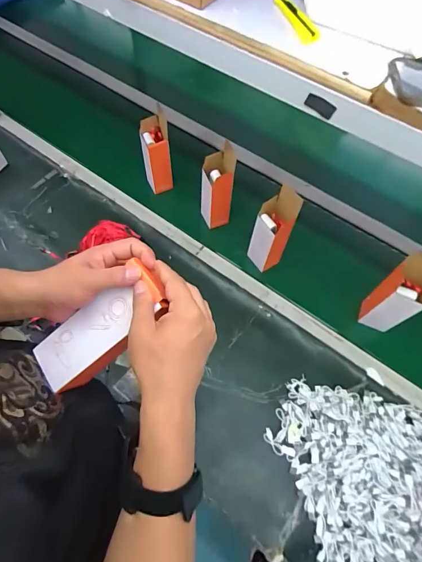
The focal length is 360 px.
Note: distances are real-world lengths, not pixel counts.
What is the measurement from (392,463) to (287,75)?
2.272ft

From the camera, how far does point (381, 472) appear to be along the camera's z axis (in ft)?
2.260

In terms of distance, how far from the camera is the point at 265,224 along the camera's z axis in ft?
2.565

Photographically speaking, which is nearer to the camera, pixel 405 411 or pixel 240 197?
pixel 405 411

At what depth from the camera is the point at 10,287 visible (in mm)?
386

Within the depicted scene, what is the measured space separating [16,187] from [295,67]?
85.7 centimetres

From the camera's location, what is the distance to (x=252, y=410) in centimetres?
77.5

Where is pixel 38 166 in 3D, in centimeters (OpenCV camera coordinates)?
(-50.9, -33.9, 102.3)

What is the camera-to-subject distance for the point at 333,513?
672mm

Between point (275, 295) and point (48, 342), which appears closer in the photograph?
point (48, 342)

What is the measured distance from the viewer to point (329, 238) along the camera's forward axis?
3.364 feet

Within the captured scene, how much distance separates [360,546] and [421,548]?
4.15 inches

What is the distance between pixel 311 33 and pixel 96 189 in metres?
0.714

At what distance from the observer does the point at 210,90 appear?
4.566 feet

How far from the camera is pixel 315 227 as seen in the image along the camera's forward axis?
101.9cm

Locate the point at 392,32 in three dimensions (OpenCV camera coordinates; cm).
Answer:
(22.6, -31.0, 44.9)

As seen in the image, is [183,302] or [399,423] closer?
[183,302]

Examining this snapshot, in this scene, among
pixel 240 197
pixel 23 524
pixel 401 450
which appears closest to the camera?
pixel 23 524

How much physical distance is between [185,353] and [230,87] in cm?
129.0

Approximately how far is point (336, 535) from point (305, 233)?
0.698 m

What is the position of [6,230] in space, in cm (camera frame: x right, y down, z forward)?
(-54.0, -13.3, 91.5)

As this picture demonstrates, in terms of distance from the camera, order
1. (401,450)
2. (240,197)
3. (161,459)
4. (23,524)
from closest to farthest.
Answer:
(23,524)
(161,459)
(401,450)
(240,197)

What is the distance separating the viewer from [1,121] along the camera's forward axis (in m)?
1.098
